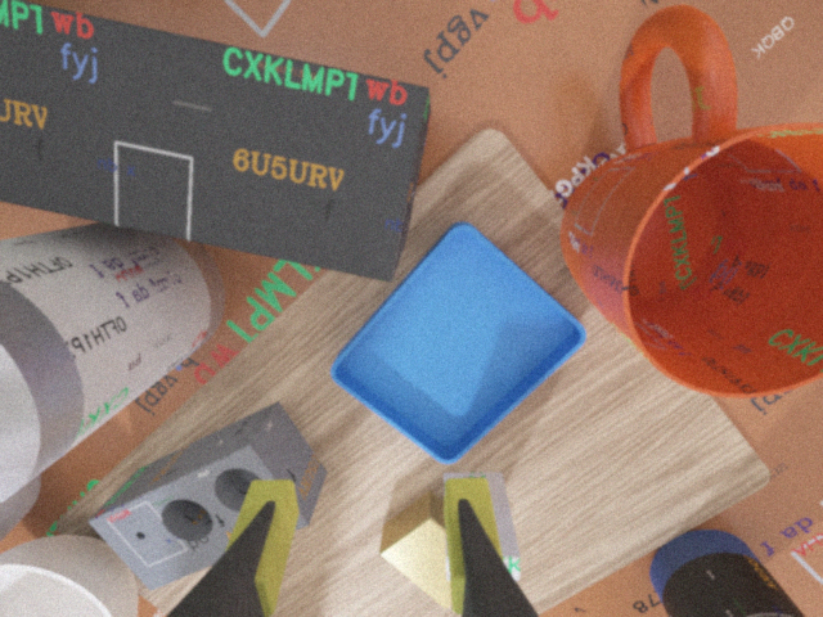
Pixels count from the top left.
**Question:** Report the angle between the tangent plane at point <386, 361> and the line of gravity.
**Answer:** 90 degrees.

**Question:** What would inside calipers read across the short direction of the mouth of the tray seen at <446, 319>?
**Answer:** 7 centimeters.

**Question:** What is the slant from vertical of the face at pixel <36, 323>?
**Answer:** 0 degrees.

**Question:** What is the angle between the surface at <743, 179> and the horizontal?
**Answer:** 85 degrees.

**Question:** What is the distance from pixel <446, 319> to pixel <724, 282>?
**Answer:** 11 centimeters.

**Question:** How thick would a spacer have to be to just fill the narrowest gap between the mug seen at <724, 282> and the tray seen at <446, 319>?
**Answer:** 1 centimeter.

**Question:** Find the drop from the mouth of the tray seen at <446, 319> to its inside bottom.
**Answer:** 1 centimeter.

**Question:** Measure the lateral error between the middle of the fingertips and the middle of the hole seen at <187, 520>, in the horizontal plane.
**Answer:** 13 centimeters.

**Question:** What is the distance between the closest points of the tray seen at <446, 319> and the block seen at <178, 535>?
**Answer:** 4 centimeters.

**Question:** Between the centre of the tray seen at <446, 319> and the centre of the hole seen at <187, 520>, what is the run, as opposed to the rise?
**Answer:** 14 centimeters.

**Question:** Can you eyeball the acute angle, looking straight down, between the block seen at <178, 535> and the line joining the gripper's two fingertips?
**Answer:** 28 degrees.

